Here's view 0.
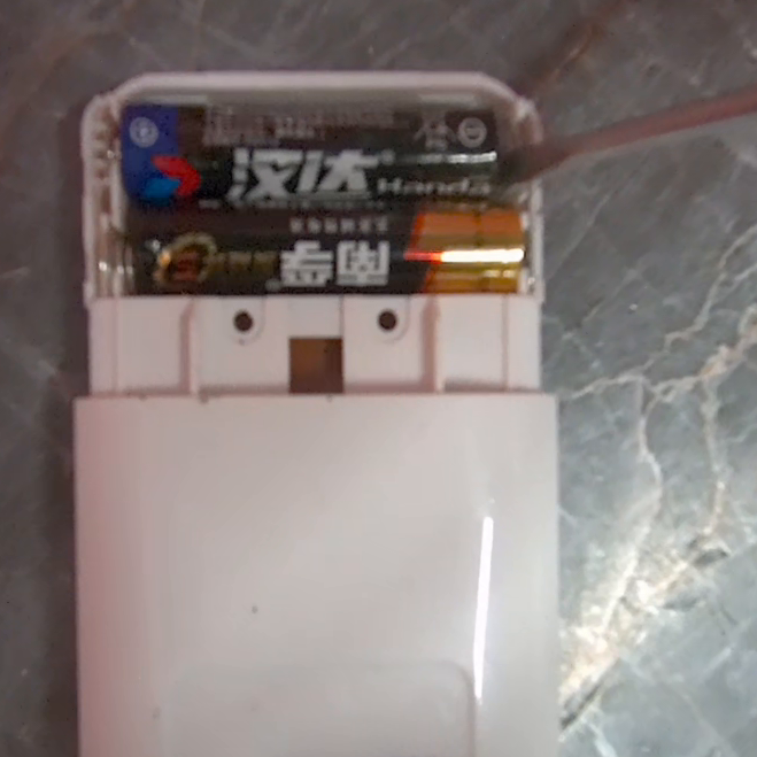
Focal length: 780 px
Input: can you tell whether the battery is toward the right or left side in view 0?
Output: left
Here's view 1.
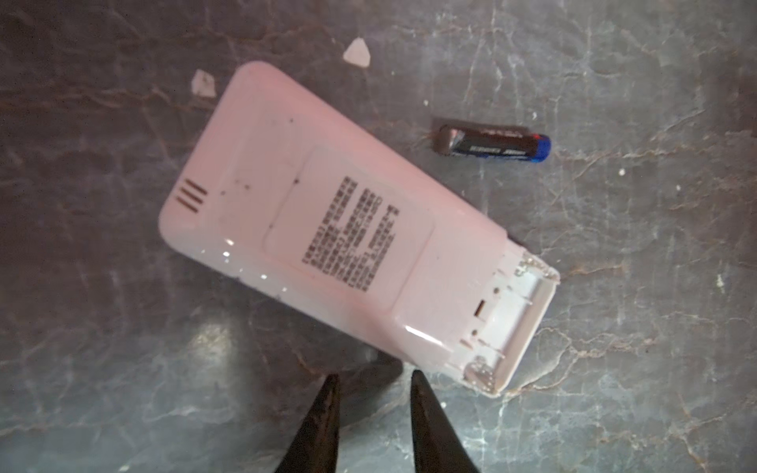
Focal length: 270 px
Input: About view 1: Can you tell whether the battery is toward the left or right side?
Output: right
